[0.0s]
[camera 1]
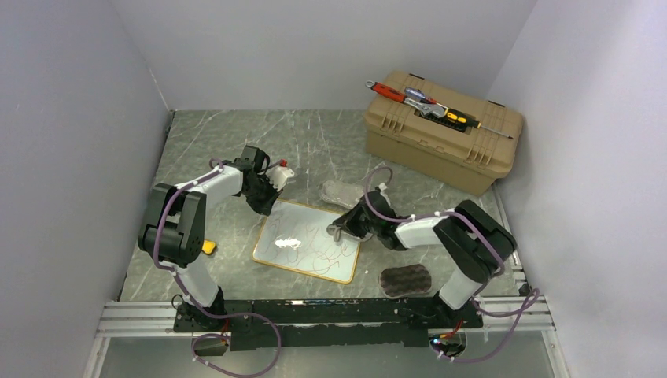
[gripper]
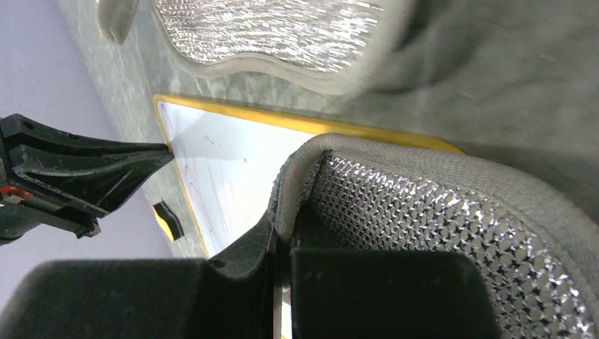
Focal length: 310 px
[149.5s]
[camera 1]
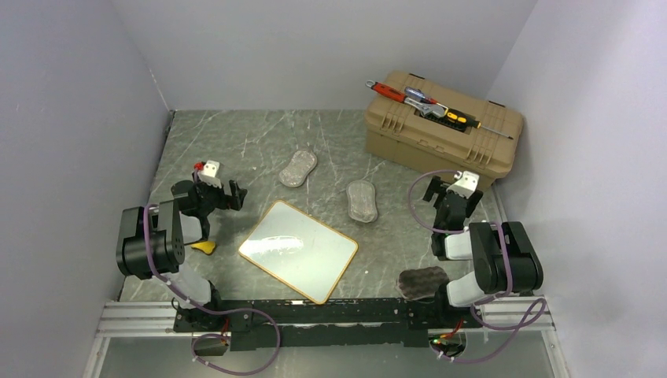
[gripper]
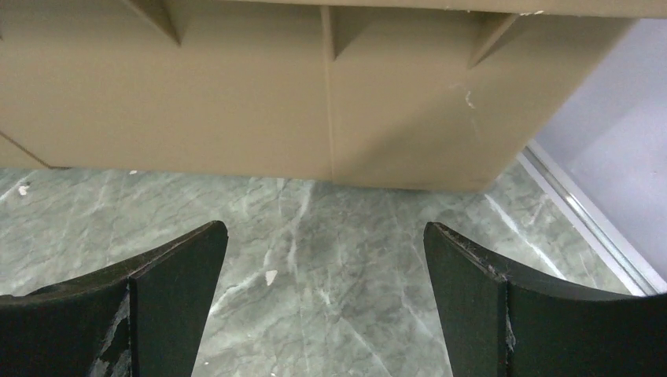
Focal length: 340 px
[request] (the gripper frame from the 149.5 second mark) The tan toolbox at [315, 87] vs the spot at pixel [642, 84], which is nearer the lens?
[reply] Depth-wise, of the tan toolbox at [315, 87] and the spot at pixel [642, 84], the nearer is the tan toolbox at [315, 87].
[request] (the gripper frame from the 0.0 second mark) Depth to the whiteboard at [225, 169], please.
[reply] The whiteboard at [225, 169] appears at a camera distance of 0.224 meters.
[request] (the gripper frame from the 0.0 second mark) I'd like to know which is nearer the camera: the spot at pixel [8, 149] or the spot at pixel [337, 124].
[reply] Weighing the spot at pixel [8, 149] against the spot at pixel [337, 124] for camera distance, the nearer is the spot at pixel [337, 124].
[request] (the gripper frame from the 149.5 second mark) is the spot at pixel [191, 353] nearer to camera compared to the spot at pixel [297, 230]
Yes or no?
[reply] yes
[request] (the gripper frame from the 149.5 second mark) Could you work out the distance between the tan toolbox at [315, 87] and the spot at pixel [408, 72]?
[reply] Measured point to point, the tan toolbox at [315, 87] and the spot at pixel [408, 72] are 0.041 meters apart.
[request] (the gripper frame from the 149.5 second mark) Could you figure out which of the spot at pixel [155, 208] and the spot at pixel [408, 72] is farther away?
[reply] Between the spot at pixel [155, 208] and the spot at pixel [408, 72], the greater distance from the camera belongs to the spot at pixel [155, 208].
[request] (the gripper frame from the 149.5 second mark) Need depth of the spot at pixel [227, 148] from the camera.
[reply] The camera sees the spot at pixel [227, 148] at a depth of 0.205 meters.
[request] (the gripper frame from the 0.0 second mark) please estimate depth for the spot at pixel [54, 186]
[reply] The estimated depth of the spot at pixel [54, 186] from the camera is 0.234 meters.
